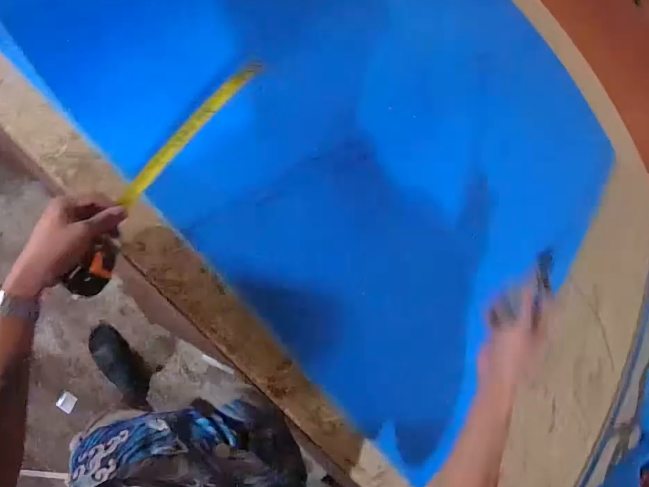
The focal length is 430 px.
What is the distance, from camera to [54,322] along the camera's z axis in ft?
3.84

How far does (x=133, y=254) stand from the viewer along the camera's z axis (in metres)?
0.47

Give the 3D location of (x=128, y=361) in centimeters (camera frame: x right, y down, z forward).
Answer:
(-58.0, 34.9, 113.6)

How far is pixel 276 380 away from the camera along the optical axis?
501 mm

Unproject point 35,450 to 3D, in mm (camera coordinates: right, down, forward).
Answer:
(-886, 640, 989)

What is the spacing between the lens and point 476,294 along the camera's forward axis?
1.954ft

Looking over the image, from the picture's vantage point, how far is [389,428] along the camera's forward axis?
53.5 centimetres

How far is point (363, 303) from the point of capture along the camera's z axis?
534mm

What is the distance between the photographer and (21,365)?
0.29 meters

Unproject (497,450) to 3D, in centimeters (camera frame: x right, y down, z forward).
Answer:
(20.2, 21.0, 39.9)

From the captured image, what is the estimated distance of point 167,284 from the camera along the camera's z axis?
18.73 inches

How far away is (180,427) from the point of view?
0.53 meters
